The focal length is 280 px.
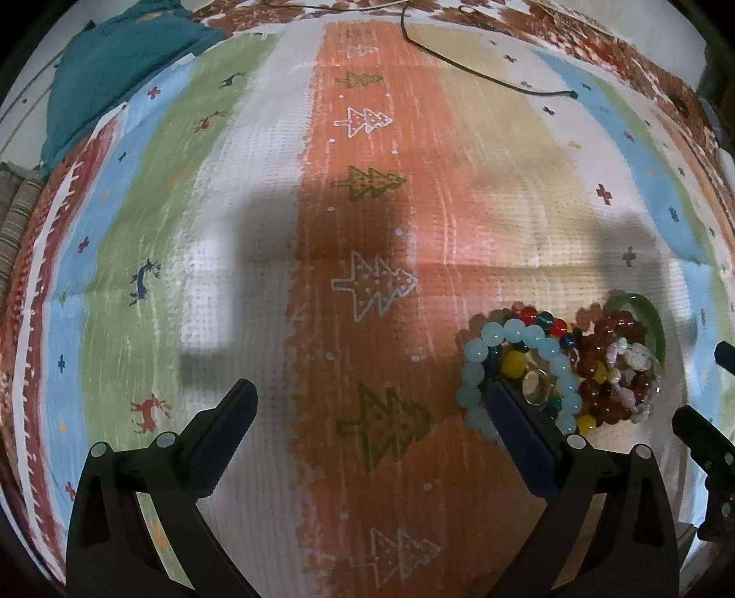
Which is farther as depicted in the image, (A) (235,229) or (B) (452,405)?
(A) (235,229)

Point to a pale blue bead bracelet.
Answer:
[519,334]

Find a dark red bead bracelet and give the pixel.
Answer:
(611, 364)

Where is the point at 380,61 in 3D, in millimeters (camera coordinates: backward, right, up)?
(-205, 8, 240)

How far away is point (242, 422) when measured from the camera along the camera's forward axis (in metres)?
0.093

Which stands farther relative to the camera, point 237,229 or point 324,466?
point 237,229

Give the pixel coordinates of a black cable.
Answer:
(482, 75)

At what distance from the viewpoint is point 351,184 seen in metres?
0.155

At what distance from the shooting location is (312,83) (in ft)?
0.632

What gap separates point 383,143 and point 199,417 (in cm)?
18.4

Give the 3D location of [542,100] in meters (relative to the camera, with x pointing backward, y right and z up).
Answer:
(-0.199, 0.179, 0.214)

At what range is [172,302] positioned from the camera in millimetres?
132

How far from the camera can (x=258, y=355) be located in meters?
0.125

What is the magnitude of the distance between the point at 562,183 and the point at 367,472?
22.4 cm

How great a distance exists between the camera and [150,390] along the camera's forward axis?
12.0 centimetres

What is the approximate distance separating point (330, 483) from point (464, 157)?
20.6 cm

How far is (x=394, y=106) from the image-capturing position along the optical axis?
18.2cm

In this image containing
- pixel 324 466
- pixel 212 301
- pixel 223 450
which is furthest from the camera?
pixel 212 301

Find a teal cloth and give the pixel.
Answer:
(115, 69)

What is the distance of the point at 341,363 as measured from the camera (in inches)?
4.96

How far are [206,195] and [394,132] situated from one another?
0.444 feet

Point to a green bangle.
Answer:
[650,318]
